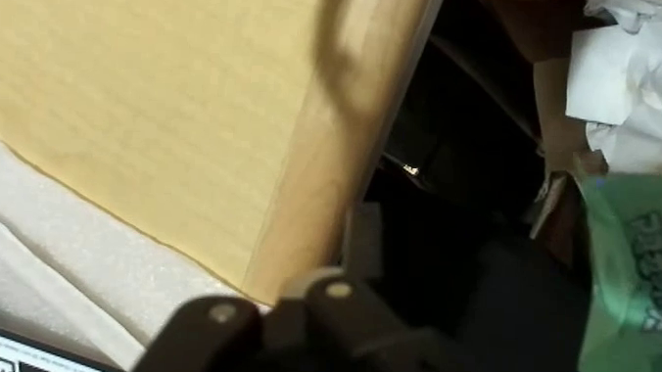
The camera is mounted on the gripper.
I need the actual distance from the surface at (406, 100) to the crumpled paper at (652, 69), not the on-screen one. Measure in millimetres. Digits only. 230
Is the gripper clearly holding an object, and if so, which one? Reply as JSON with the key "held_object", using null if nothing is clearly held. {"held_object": null}
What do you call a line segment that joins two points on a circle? A line segment joining two points on a circle is called a chord.
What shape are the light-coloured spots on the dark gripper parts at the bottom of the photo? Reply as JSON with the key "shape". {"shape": "round"}
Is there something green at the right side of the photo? Yes, there is.
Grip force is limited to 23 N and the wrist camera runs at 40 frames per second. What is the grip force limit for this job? 23 N
